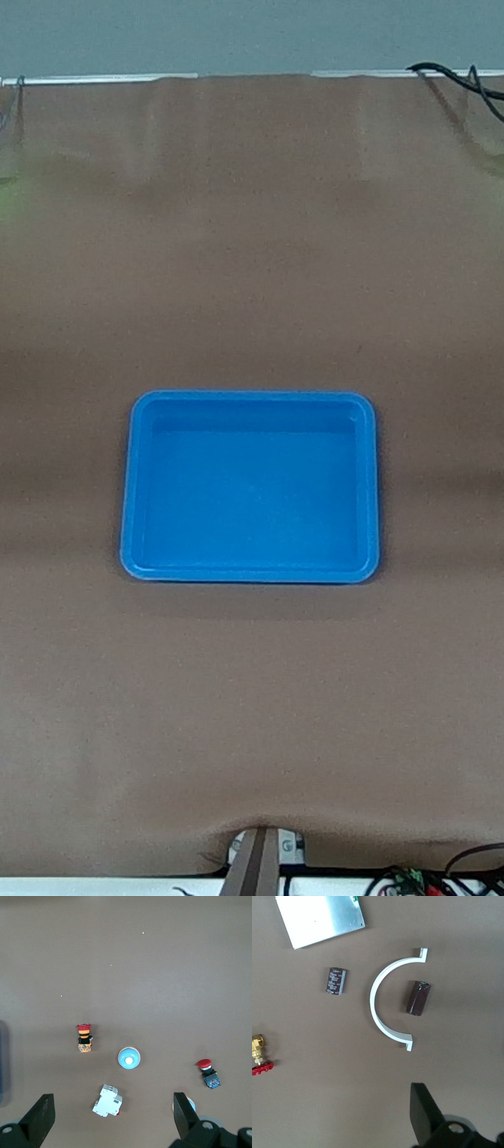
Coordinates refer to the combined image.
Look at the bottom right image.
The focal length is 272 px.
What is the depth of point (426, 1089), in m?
0.14
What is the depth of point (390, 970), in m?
0.49
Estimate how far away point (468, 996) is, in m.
0.52
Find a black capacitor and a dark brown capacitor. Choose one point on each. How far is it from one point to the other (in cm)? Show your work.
Black capacitor: pixel (336, 980), depth ~ 49.2 cm
Dark brown capacitor: pixel (417, 997), depth ~ 49.7 cm
Difference in the image plane ~ 15.2 cm
Depth difference = 49.7 - 49.2 = 0.5 cm
Total distance = sqrt(difference in the image plane**2 + depth difference**2) = sqrt(15.2**2 + 0.5**2) = 15.2 cm
